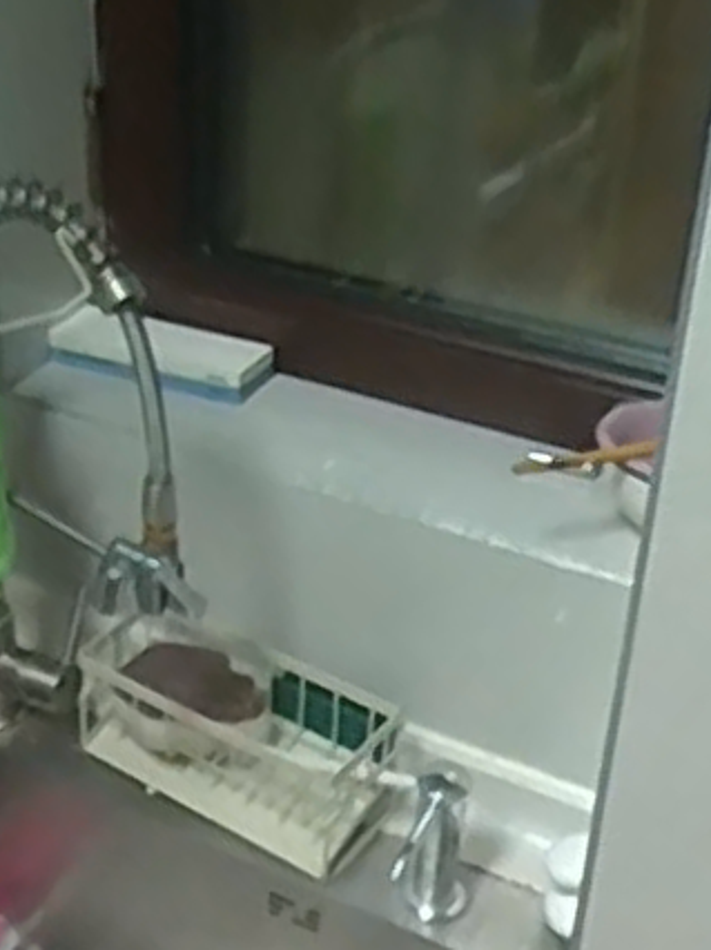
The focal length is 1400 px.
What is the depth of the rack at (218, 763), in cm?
102.6
